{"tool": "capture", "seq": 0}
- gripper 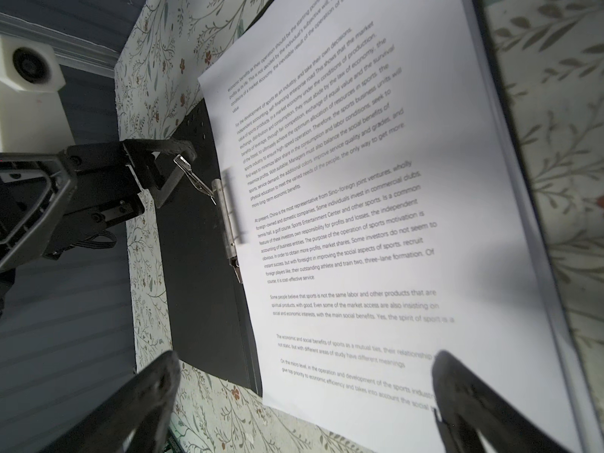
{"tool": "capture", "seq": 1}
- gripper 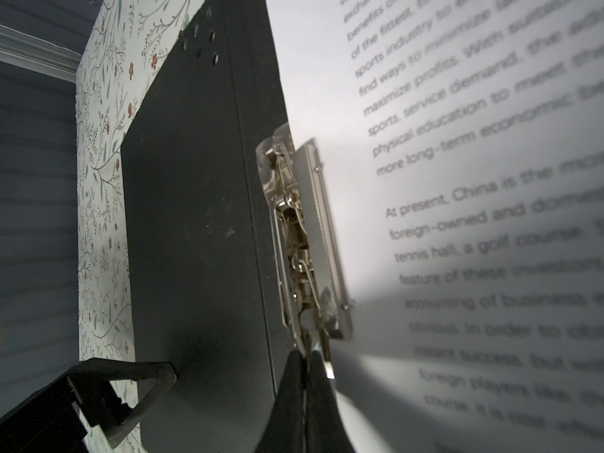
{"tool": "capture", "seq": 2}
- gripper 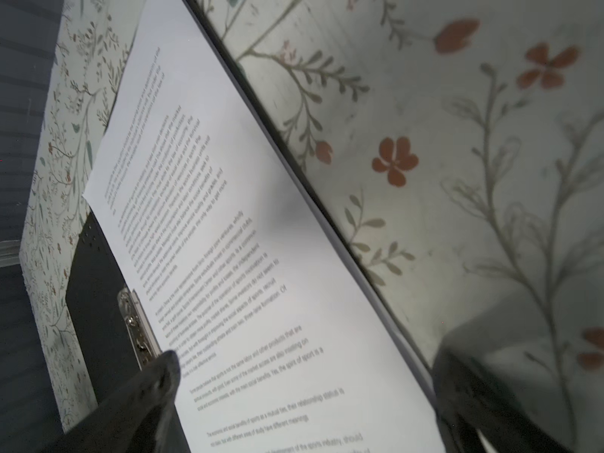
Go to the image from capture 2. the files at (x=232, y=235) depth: 15 cm.
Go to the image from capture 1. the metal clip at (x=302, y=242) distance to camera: 11 cm.
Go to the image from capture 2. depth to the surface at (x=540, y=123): 7 cm.
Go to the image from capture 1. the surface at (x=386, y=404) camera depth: 8 cm.
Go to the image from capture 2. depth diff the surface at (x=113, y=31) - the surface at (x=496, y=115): 14 cm.
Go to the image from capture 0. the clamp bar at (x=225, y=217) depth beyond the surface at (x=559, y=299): 16 cm.
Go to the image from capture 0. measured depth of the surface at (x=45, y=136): 21 cm.
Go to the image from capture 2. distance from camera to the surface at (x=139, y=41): 19 cm.
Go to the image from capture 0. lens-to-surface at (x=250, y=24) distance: 22 cm.
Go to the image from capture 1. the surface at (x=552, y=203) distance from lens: 6 cm.
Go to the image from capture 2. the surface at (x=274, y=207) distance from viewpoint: 13 cm.
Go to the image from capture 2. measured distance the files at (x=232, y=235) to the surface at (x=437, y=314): 11 cm.
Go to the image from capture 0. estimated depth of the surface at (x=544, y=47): 10 cm.
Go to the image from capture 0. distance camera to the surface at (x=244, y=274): 25 cm.
